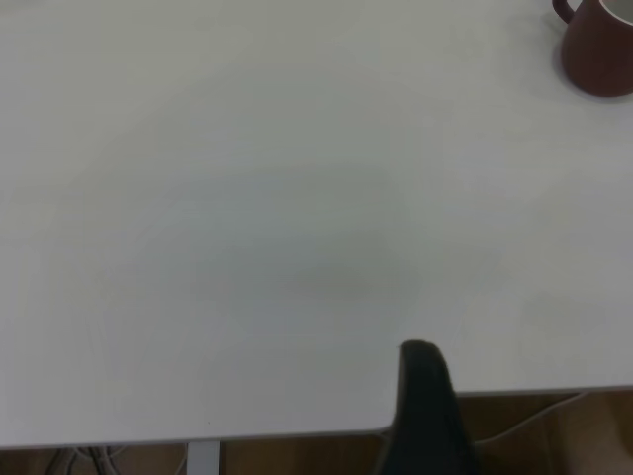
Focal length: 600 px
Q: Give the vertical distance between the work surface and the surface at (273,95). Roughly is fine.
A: approximately 0 cm
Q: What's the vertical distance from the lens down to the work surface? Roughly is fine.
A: approximately 46 cm
